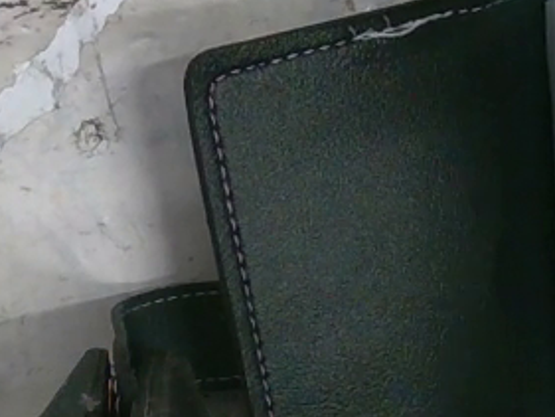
Q1. Looking at this photo, what's the depth of the spot at (70, 364)? Reply in plain English.
A1. The distance from the camera to the spot at (70, 364) is 0.157 metres.

Q2. Next, the distance between the spot at (338, 344) and the spot at (6, 321). Reply in plain English.
A2. The estimated distance from the spot at (6, 321) to the spot at (338, 344) is 0.060 metres.

Q3. Tell me how far into the scene the spot at (338, 344) sits, measured from the camera. Reply in plain English.
A3. As far as I can tell, the spot at (338, 344) is 0.156 metres from the camera.

Q4. Compute the depth of the spot at (447, 8) in camera coordinates. Reply in plain English.
A4. As far as I can tell, the spot at (447, 8) is 0.156 metres from the camera.

Q5. What depth does the camera see the spot at (198, 220) at? Reply in plain English.
A5. In this image, the depth of the spot at (198, 220) is roughly 0.159 metres.

Q6. Depth estimate for the spot at (6, 321), please. Reply in plain English.
A6. The spot at (6, 321) is at a depth of 0.151 metres.

Q7. Determine the distance from the spot at (411, 372) to the spot at (401, 95). Reply in plain English.
A7. In the real scene, the spot at (411, 372) and the spot at (401, 95) are separated by 0.052 metres, point to point.

